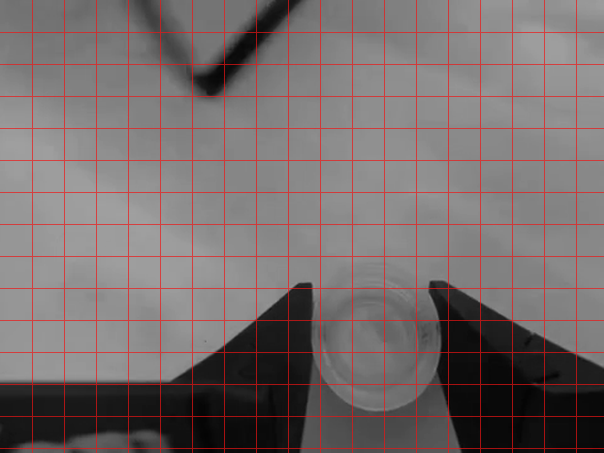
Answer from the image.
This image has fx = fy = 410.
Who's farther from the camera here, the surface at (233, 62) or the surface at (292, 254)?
The surface at (233, 62)
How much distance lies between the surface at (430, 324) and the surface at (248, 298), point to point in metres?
0.051 metres
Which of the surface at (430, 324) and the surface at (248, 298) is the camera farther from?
The surface at (248, 298)
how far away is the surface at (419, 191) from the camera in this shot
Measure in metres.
0.121 metres
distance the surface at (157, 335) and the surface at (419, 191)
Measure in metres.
0.087 metres
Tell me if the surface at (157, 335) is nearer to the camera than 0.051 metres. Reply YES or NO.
NO
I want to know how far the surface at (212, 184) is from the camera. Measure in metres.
0.134 metres
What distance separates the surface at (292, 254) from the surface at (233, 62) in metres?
0.079 metres
